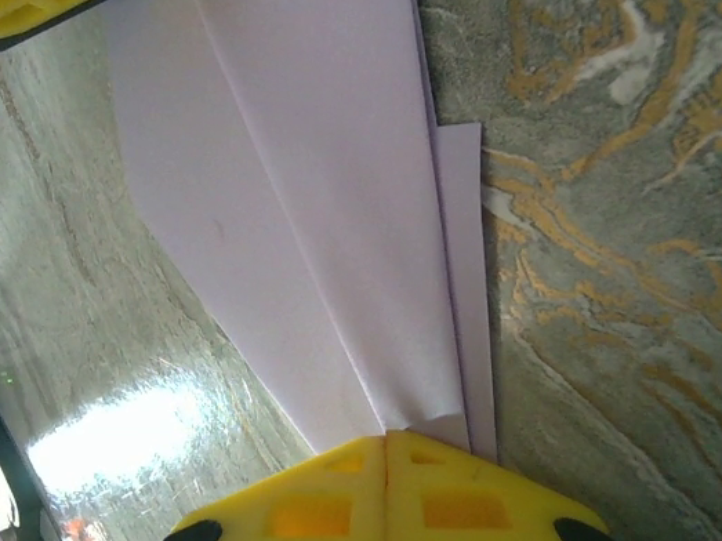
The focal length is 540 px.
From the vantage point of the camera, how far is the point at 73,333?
8.06 inches

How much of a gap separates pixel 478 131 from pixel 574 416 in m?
0.040

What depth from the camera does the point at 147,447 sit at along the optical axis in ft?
0.580

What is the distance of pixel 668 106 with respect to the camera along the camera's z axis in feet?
0.183

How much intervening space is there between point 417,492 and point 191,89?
9.2 centimetres

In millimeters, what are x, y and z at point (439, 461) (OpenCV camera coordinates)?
(12, 28, 79)

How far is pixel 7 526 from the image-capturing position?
12.72 inches

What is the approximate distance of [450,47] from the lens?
0.073m

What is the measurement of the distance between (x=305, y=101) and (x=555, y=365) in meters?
0.057

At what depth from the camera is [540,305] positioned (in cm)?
7.1

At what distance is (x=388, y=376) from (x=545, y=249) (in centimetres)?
3.5

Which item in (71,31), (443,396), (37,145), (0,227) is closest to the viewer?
(443,396)

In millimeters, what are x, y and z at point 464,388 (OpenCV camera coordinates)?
(16, 18, 81)

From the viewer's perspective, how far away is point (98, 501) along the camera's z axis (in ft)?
0.735

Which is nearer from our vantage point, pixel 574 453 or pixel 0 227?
pixel 574 453

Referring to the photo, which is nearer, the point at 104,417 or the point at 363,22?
the point at 363,22

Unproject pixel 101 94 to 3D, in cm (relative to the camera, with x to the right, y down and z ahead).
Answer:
(-7.2, -4.9, 15.1)

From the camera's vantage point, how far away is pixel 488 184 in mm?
73

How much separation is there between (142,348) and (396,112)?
0.120m

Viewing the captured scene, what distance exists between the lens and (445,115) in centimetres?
7.6

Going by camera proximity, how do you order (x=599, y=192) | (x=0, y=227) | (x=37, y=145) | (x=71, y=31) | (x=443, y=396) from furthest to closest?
(x=0, y=227), (x=37, y=145), (x=71, y=31), (x=443, y=396), (x=599, y=192)

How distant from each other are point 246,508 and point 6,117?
0.695ft

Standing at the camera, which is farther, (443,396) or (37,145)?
(37,145)
